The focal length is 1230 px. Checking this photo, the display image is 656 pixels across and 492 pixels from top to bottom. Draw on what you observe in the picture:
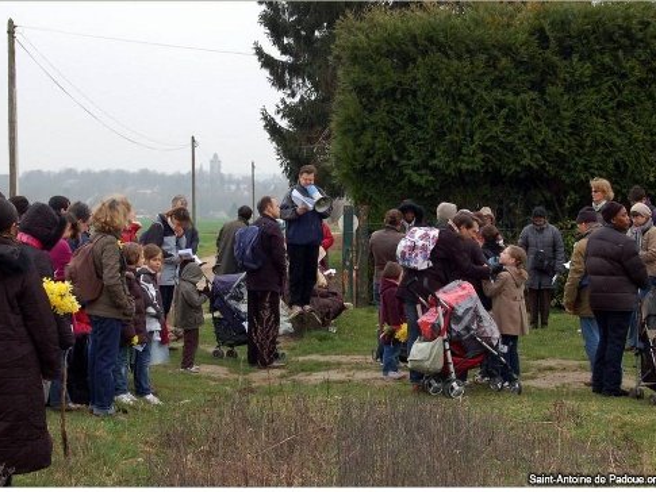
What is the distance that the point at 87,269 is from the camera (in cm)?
1043

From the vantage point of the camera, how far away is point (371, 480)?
7797 millimetres

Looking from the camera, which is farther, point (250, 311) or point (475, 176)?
point (475, 176)

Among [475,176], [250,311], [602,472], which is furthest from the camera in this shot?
[475,176]

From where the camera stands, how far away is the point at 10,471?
7.40 meters

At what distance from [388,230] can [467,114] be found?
22.4ft

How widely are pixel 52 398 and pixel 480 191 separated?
11817 mm

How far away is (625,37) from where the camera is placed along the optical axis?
20.9m

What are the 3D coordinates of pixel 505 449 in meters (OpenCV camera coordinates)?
(1.28, 1.47, 8.88)

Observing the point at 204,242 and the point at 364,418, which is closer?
the point at 364,418

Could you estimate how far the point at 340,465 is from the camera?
8.11m

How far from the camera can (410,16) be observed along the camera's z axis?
70.8 ft

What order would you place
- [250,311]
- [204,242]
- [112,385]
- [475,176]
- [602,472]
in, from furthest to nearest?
[204,242], [475,176], [250,311], [112,385], [602,472]

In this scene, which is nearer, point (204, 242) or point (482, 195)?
point (482, 195)

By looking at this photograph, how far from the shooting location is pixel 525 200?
21646 millimetres

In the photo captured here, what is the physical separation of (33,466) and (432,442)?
2.79m

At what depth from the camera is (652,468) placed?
8.57 m

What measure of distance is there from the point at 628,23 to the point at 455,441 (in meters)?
13.7

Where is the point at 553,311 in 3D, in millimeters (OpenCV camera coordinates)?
(3720, 1080, 20256)

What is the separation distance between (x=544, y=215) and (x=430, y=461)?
9.84 m

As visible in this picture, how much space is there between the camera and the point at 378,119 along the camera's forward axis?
21251mm

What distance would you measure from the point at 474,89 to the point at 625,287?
32.0 feet

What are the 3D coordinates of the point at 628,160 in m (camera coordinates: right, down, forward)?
(5.11, -1.46, 20.93)
